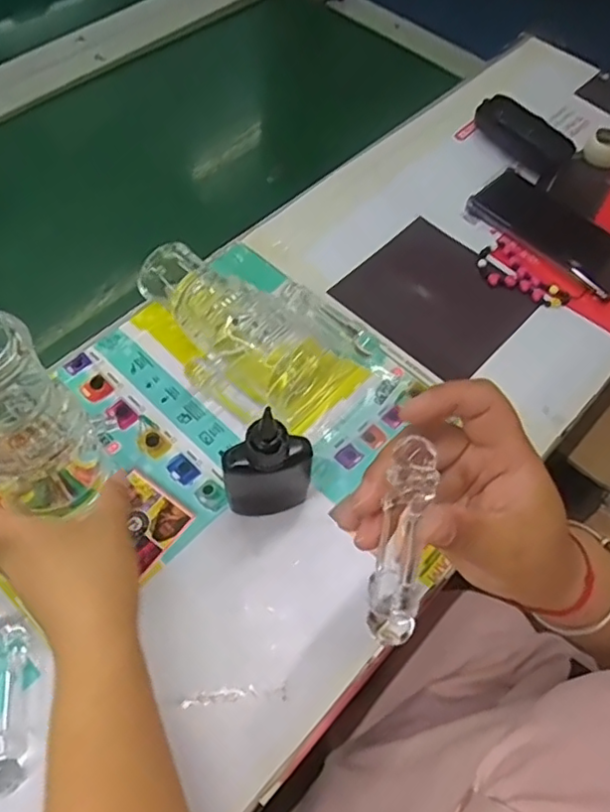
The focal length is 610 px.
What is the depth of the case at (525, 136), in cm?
64.7
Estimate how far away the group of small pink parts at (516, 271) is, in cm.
56.3
